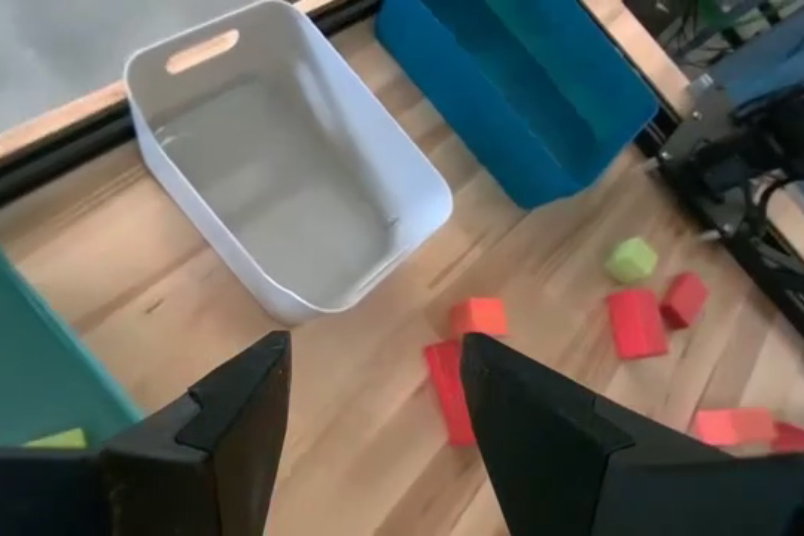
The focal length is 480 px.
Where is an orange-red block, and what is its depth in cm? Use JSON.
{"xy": [727, 426], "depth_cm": 43.5}
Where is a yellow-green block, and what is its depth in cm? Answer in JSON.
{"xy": [633, 258], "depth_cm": 45.6}
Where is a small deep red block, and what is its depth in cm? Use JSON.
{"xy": [633, 317], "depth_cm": 43.7}
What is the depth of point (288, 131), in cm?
38.8
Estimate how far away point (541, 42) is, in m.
0.523
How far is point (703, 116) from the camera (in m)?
0.574
